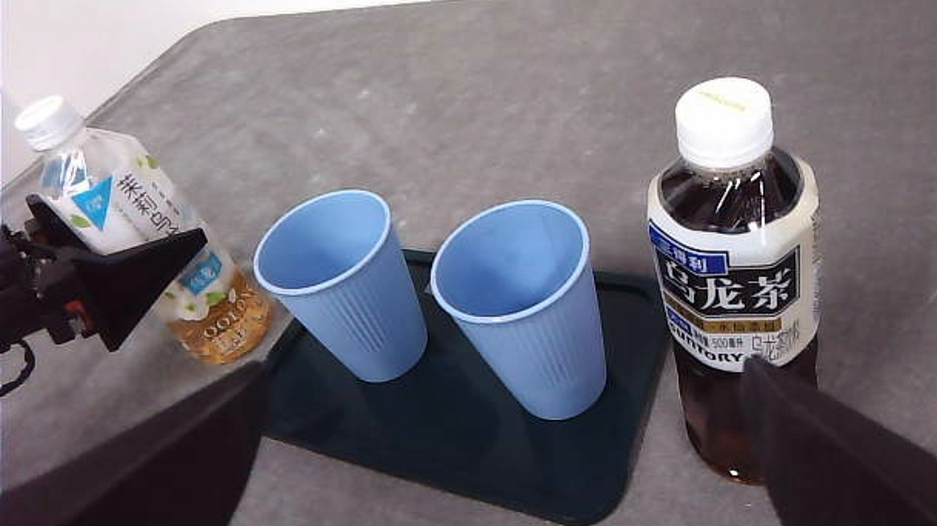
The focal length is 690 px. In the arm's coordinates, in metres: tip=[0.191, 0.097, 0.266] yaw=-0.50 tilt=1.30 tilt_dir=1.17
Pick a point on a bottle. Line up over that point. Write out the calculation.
Bottle: pixel (733, 208)
Going straight down, the gripper lands: below the picture
Gap right in the picture ≈ 0.058 m
Gap up in the picture ≈ 0.105 m
Picture right, in the arm's axes = (cos(yaw), sin(yaw)) = (cos(-0.50), sin(-0.50)) = (0.878, -0.479)
Picture up, in the arm's axes = (-sin(yaw), cos(yaw)) = (0.479, 0.878)
Move = gap right × picture right + gap up × picture up = 0.058 × (0.878, -0.479) + 0.105 × (0.479, 0.878) = (0.101, 0.064) m
Goal = tip + move = (0.191, 0.097) + (0.101, 0.064) = (0.292, 0.161) m
Distance to move = √(0.101² + 0.064²) = 0.120 m
Lined up before the move (within 0.02 m)? 0.120 ≥ 0.02, so no
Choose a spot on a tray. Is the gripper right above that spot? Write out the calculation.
Tray: pixel (446, 428)
Going straight down, the gripper lands: below the picture
Gap right in the picture ≈ -0.109 m
Gap up in the picture ≈ 0.159 m
Picture right, in the arm's axes = (cos(yaw), sin(yaw)) = (cos(-0.50), sin(-0.50)) = (0.878, -0.479)
Picture up, in the arm's axes = (-sin(yaw), cos(yaw)) = (0.479, 0.878)
Move = gap right × picture right + gap up × picture up = -0.109 × (0.878, -0.479) + 0.159 × (0.479, 0.878) = (-0.020, 0.192) m
Goal = tip + move = (0.191, 0.097) + (-0.020, 0.192) = (0.171, 0.289) m
Distance to move = √((-0.020)² + 0.192²) = 0.193 m
Lined up (within 0.02 m)? 0.193 ≥ 0.02, so no
